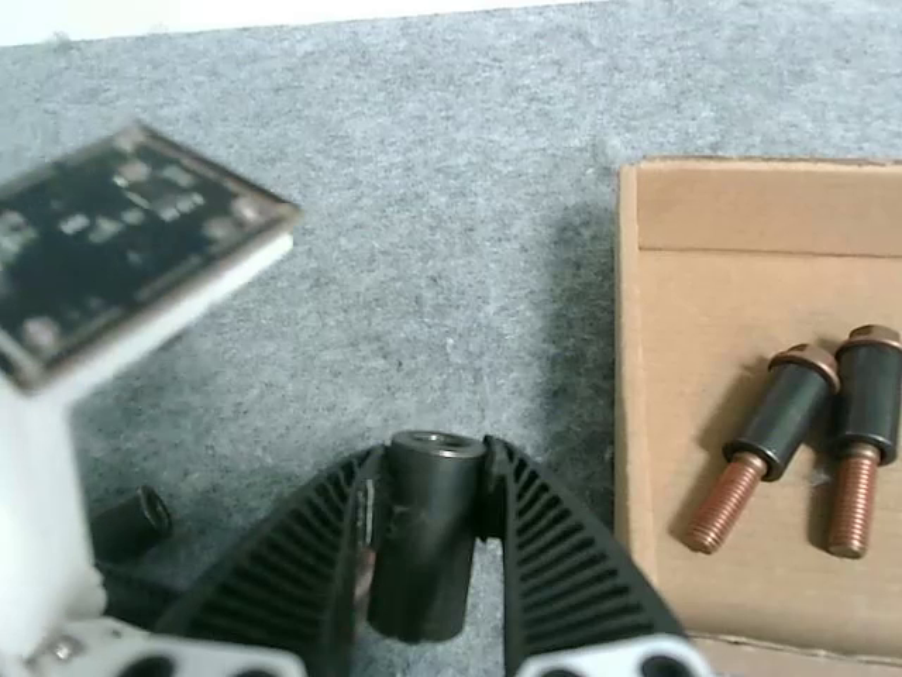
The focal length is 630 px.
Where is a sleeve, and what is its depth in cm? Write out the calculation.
Pixel: (424, 552)
Endpoints: (413, 642), (438, 431)
Span in the image = sqrt((438 - 413)^2 + (642 - 431)^2) = 212 px
Actual span ≈ 3.9 cm
Depth = focal length * actual span / span in the image = 630 * 3.9 / 212 = 11.6 cm
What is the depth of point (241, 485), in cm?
19.9
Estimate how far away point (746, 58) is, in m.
0.324
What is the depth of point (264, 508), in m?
0.193
